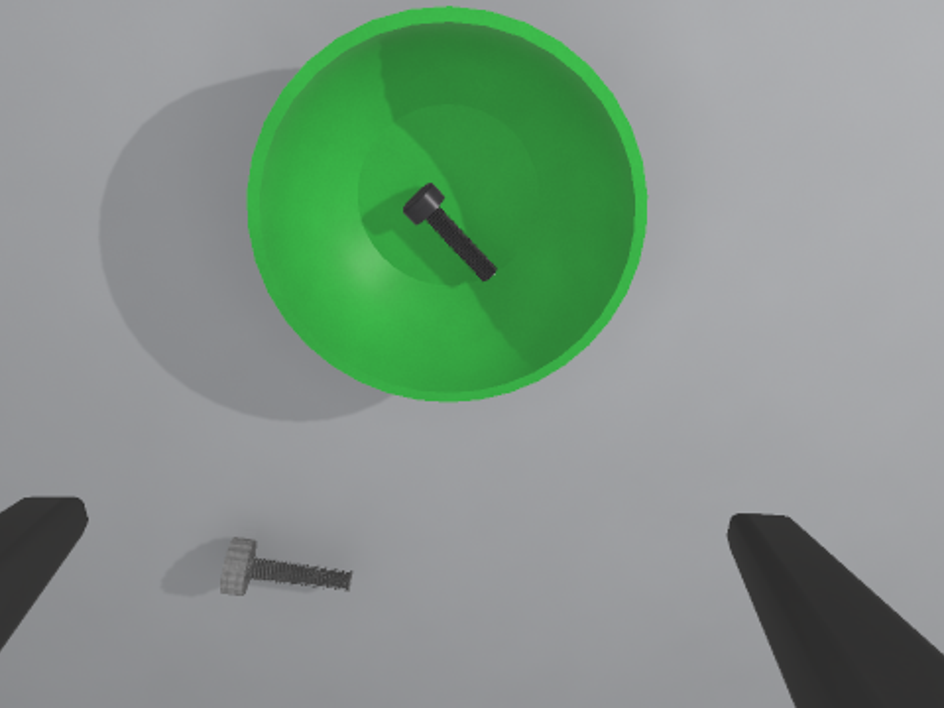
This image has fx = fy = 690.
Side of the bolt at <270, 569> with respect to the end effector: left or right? left
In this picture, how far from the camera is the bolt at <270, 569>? 243mm
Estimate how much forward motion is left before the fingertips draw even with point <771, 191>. 128mm
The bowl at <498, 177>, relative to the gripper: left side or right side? right
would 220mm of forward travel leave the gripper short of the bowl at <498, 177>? no
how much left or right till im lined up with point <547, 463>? 33mm to the right
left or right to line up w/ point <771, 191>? right
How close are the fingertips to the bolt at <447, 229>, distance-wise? 111mm
